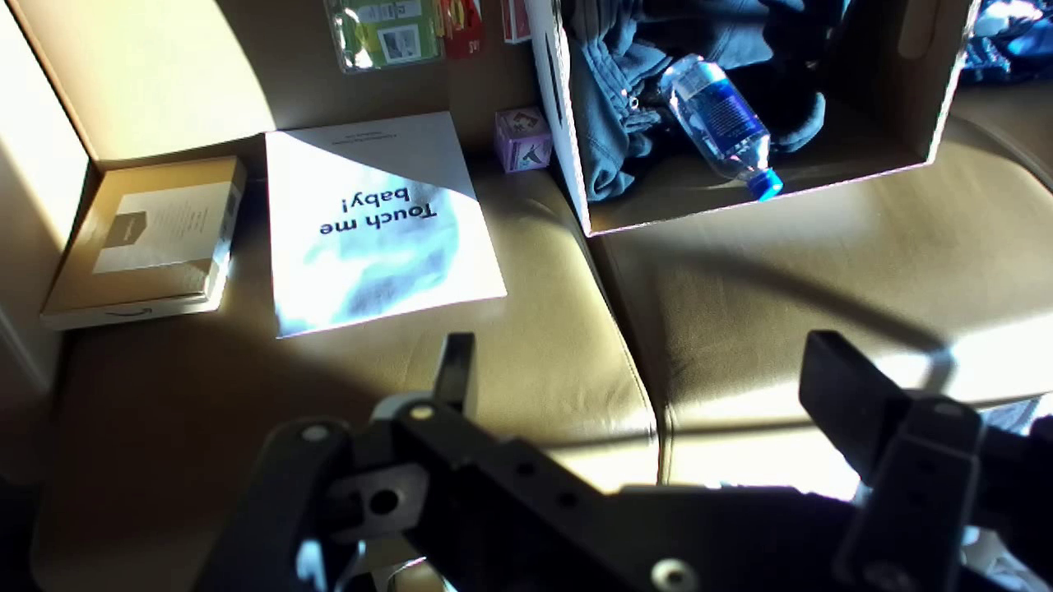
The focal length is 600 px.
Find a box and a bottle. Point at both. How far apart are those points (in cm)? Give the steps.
Box: at (148, 257), depth ≈ 65.4 cm
Bottle: at (729, 134), depth ≈ 64.4 cm
Gap in the image plane ≈ 64.0 cm
Depth gap = 65.4 − 64.4 = 1.0 cm
Distance = √(gap in the image plane² + depth gap²) = √(64.0² + 1.0²) = 64.0 cm
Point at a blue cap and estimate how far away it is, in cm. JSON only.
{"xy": [766, 183], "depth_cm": 64.6}
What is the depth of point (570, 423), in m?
0.592
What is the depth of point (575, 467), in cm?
59.7
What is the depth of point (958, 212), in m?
0.725
